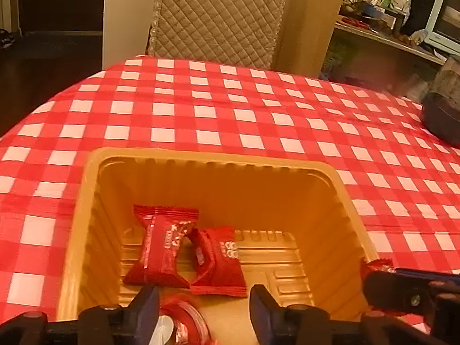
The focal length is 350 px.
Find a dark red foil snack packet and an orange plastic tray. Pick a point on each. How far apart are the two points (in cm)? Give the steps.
Dark red foil snack packet: pixel (216, 256), depth ≈ 26.3 cm
Orange plastic tray: pixel (303, 240), depth ≈ 31.1 cm
Gap across the image ≈ 8.1 cm
Depth gap = 31.1 - 26.3 = 4.8 cm
Straight-line distance = sqrt(gap across the image^2 + depth gap^2) = sqrt(8.1^2 + 4.8^2) = 9.4 cm
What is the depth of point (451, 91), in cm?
50.6
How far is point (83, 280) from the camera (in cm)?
19.4
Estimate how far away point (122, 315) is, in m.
0.099
